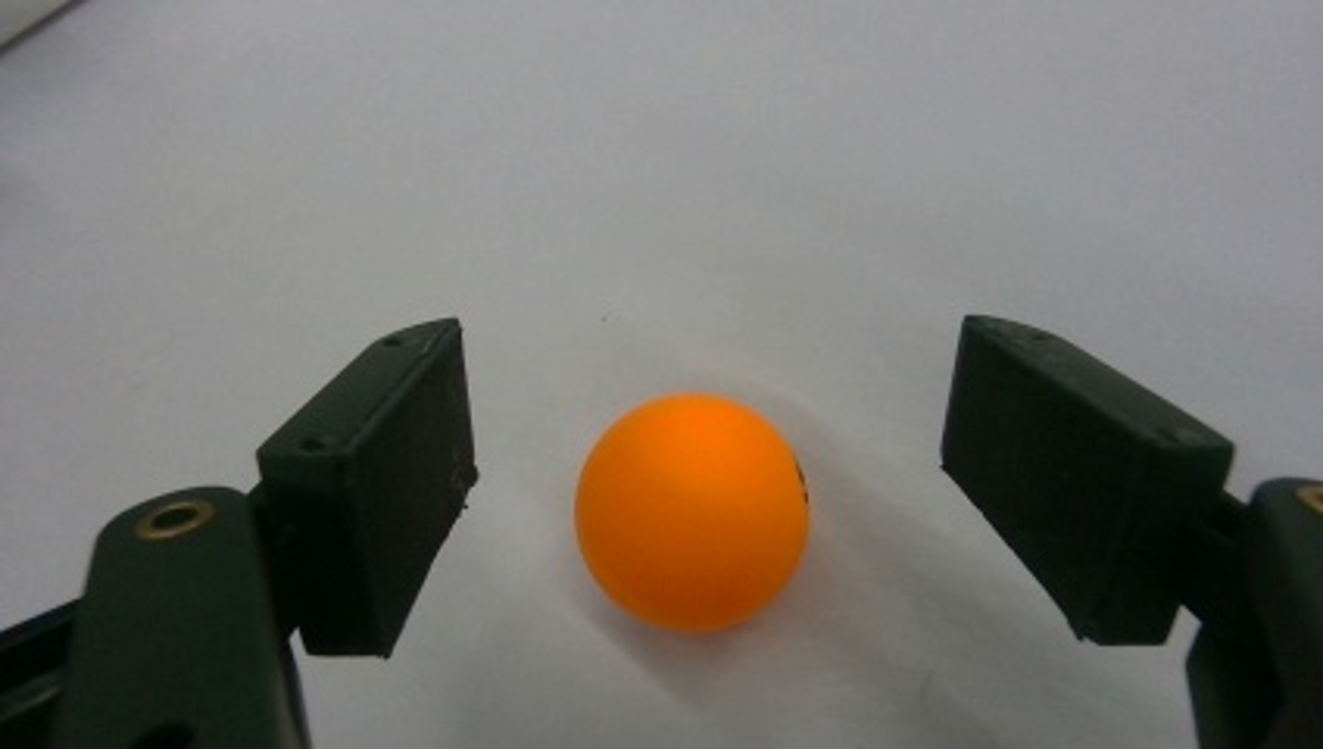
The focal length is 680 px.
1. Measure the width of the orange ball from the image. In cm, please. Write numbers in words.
Four centimetres
